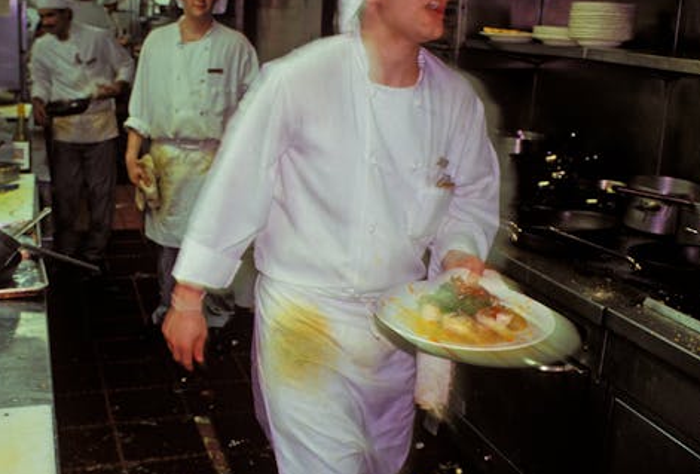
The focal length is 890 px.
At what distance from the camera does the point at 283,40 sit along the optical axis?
26.3ft

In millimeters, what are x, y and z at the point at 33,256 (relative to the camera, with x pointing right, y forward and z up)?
(-1141, 3140, -69)

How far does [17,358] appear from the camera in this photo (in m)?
2.25

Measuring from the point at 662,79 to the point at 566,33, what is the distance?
441 mm

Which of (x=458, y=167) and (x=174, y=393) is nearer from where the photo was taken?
(x=458, y=167)

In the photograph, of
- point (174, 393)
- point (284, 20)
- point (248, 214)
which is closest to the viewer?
point (248, 214)

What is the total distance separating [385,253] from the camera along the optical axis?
8.16 feet

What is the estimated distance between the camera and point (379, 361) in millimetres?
2515

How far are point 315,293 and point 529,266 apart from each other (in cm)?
112

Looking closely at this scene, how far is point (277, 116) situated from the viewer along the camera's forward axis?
95.4 inches

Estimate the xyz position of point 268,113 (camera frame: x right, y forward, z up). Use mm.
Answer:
(-224, 2417, 338)

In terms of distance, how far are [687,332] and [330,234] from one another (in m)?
1.08

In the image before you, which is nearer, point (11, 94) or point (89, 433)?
point (89, 433)

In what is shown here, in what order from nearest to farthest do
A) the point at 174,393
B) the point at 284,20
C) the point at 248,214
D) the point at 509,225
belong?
the point at 248,214 < the point at 509,225 < the point at 174,393 < the point at 284,20

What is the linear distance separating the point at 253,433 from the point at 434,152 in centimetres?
185

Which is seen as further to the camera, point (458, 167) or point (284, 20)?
point (284, 20)

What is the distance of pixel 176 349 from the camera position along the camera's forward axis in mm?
2434

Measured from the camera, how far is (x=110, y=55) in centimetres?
645

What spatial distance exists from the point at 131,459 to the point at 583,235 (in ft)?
6.68

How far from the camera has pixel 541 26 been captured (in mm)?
4246

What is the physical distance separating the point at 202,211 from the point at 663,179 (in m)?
2.05

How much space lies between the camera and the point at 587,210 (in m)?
3.71

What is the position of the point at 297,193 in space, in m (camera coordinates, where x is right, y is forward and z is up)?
(-0.15, 2.49, 0.12)
